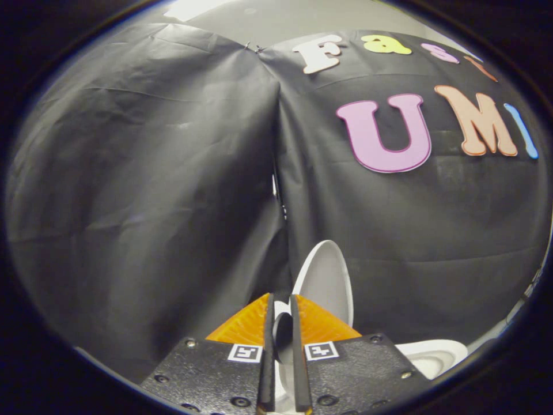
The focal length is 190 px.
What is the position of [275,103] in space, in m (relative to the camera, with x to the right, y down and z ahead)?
(-0.012, -0.476, 0.630)

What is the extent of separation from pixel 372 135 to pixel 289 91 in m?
0.473

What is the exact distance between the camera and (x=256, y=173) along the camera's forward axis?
525 mm

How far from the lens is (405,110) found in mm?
405

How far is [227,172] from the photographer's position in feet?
1.474

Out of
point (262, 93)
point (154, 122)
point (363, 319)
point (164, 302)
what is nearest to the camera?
point (164, 302)

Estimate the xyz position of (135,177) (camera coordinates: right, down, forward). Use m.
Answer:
(-0.318, -0.079, 0.320)

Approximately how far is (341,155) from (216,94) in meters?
0.499

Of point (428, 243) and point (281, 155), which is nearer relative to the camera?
point (428, 243)

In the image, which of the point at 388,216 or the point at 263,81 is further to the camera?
the point at 263,81

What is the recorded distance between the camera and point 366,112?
494 millimetres

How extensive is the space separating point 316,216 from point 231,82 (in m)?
0.685

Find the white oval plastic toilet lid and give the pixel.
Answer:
(328, 285)

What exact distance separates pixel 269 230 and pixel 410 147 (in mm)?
505

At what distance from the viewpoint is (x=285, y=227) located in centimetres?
55.7

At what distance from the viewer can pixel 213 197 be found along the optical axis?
41.1cm

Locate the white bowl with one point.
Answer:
[433,354]

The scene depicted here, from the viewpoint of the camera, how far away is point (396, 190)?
0.442 metres

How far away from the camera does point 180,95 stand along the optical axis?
0.421 metres
